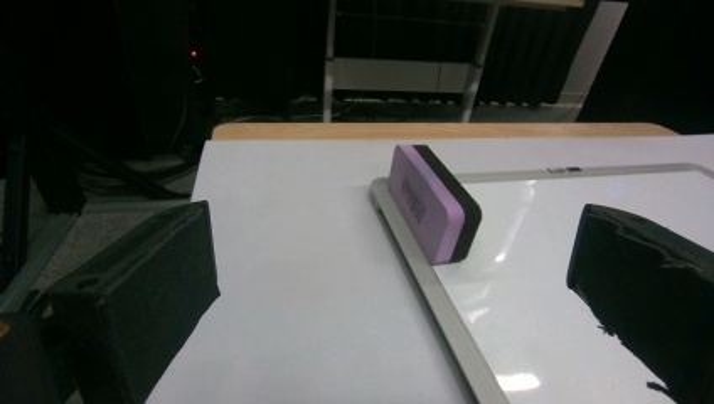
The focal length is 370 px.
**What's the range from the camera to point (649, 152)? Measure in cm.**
Point (649, 152) sits about 51.6 cm away.

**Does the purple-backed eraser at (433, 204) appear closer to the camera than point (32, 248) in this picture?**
yes

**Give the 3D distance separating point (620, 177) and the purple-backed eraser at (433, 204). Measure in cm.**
That's roughly 30.0 cm.

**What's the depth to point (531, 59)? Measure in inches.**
The depth is 89.0 in.

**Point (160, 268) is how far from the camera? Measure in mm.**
69 mm.

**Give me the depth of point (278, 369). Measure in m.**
0.204 m.

